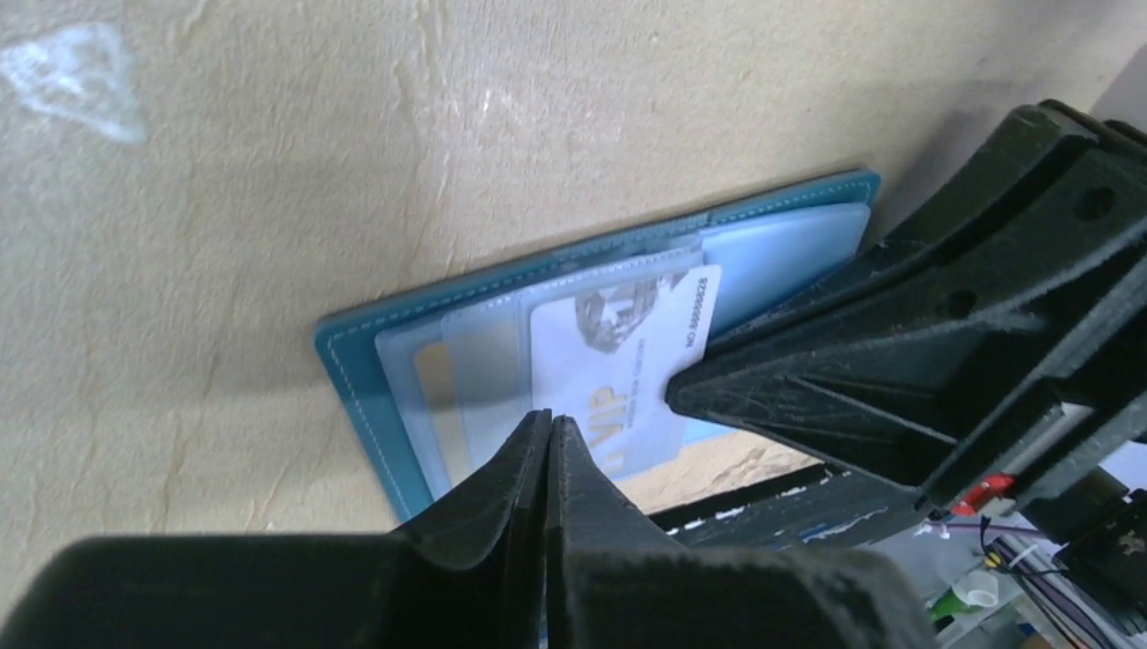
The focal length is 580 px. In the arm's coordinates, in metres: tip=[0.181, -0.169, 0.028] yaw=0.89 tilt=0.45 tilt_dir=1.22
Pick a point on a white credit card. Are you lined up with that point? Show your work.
White credit card: pixel (618, 337)
Going straight down, the gripper lands at: (528, 382)
Offset right in the image ≈ 0.026 m
Offset up in the image ≈ 0.009 m
Image right, in the arm's axes = (cos(yaw), sin(yaw)) = (cos(0.89), sin(0.89)) = (0.629, 0.777)
Image up, in the arm's axes = (-sin(yaw), cos(yaw)) = (-0.777, 0.629)
Move = offset right × image right + offset up × image up = 0.026 × (0.629, 0.777) + 0.009 × (-0.777, 0.629) = (0.009, 0.026) m
Goal = tip + move = (0.181, -0.169) + (0.009, 0.026) = (0.190, -0.143) m
Distance to move = √(0.009² + 0.026²) = 0.028 m
Lined up (within 0.02 m)? 0.028 ≥ 0.02, so no
